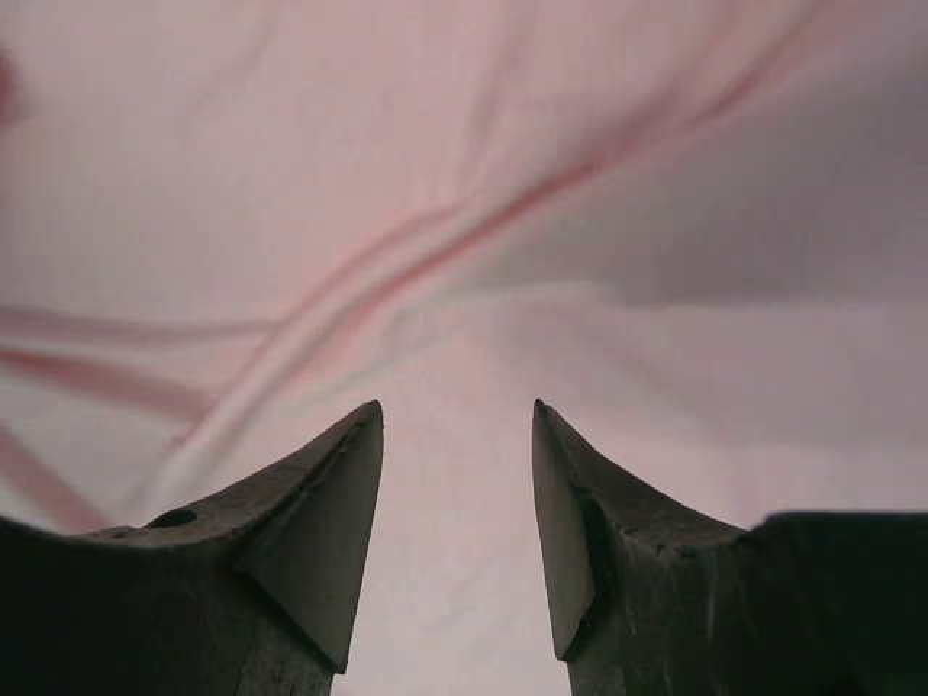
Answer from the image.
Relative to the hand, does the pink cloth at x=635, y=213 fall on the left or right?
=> right
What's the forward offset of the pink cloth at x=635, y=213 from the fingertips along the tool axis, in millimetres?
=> 52
